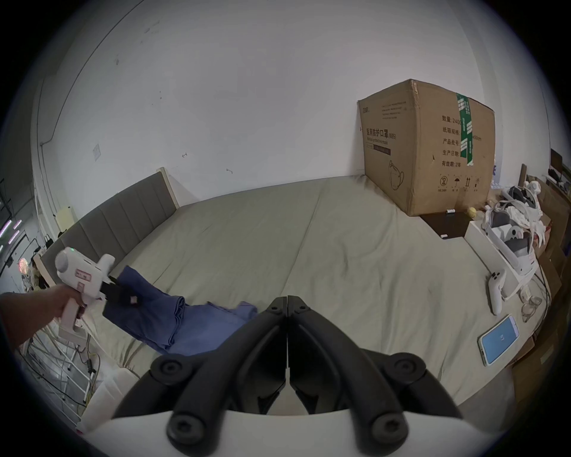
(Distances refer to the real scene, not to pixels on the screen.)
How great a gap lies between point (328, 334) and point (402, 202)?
0.700m

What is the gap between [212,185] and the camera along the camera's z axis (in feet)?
3.889

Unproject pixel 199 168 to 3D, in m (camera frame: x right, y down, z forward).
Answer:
(-0.646, -0.456, 1.121)

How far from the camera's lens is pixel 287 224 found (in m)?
0.636

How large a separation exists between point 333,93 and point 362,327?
115.6cm

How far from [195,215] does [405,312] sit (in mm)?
1107

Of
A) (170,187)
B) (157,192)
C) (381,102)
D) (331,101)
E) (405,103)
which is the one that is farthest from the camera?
(170,187)

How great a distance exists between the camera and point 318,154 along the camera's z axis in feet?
3.342

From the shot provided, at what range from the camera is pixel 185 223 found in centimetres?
88.7

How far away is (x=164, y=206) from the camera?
3.657 feet

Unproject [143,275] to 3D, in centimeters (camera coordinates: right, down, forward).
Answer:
(-58.3, 19.3, 51.7)

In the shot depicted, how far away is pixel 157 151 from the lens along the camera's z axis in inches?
40.90

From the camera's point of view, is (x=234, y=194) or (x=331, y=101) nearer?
(x=331, y=101)

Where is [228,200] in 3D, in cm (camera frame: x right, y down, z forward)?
(-37.3, -18.2, 105.2)

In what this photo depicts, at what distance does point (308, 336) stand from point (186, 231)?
89.1 centimetres

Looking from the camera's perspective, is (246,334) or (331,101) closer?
(246,334)

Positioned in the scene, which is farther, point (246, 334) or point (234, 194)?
point (234, 194)

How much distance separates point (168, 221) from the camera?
1014 mm

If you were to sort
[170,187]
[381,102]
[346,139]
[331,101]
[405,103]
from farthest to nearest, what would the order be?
1. [170,187]
2. [346,139]
3. [331,101]
4. [381,102]
5. [405,103]

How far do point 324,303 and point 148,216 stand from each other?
4.113ft

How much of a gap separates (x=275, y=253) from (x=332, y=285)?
0.663ft

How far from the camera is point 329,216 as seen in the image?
2.068 feet

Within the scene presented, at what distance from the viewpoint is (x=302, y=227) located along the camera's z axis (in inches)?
23.72
